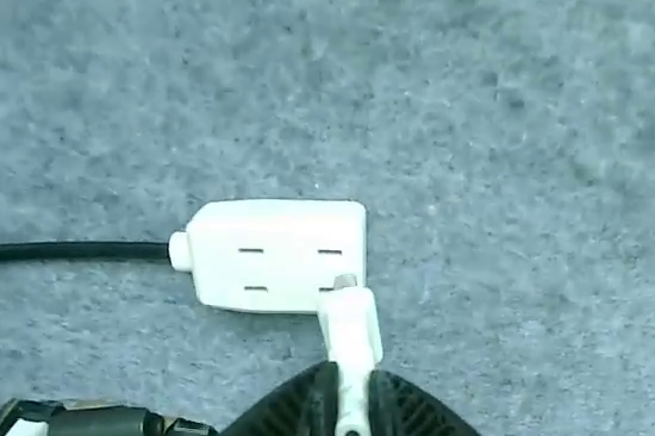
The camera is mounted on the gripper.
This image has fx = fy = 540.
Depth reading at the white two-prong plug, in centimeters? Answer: 14.0 cm
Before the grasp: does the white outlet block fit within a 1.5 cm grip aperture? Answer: no
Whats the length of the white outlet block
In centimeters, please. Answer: 5.6 cm
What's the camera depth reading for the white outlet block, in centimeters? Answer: 14.8 cm
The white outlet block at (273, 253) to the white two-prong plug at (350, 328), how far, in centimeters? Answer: 3.1 cm
